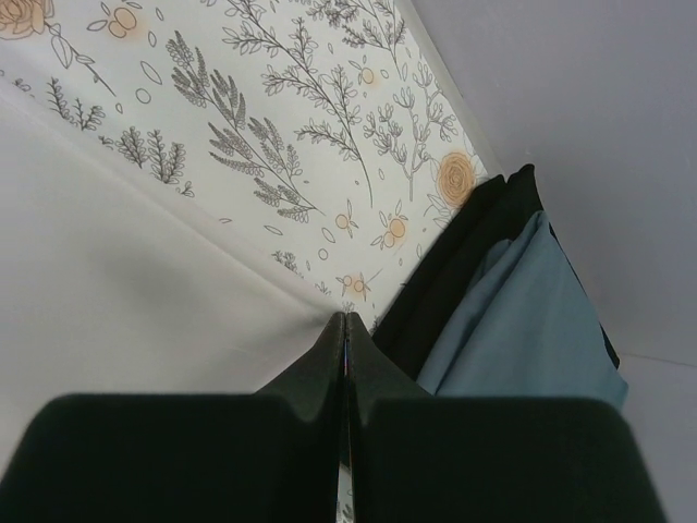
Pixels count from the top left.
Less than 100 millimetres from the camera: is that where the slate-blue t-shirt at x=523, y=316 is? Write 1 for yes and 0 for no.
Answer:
0
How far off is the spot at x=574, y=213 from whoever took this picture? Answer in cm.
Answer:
approx. 34.4 centimetres
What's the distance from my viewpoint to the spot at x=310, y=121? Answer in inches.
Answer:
approx. 9.3 inches
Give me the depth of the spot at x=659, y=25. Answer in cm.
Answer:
approx. 22.0 centimetres
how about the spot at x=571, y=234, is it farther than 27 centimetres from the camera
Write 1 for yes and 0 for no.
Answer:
1
